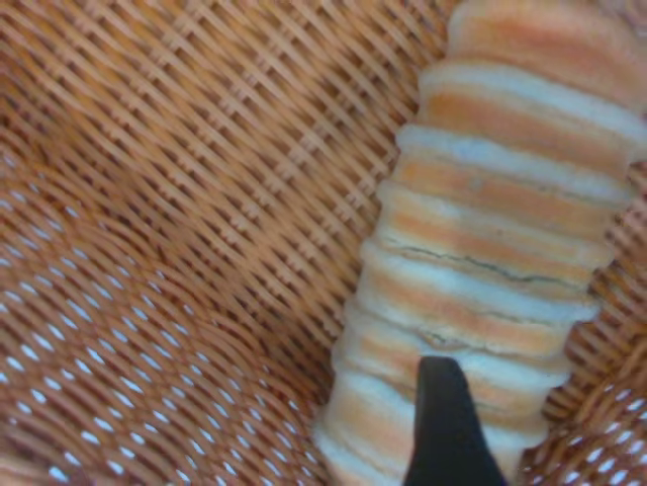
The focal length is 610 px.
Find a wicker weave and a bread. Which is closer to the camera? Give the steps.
Wicker weave: pixel (183, 203), depth ≈ 19.6 cm
Bread: pixel (495, 233), depth ≈ 15.1 cm
Depths: 15.1 < 19.6
Answer: bread
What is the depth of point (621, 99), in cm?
14.7
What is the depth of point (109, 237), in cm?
18.9
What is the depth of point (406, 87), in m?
0.187
